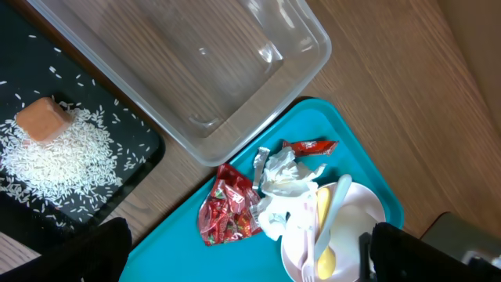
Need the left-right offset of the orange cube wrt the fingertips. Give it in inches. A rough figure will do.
left by 9
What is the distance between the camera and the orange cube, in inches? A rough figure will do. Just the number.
11
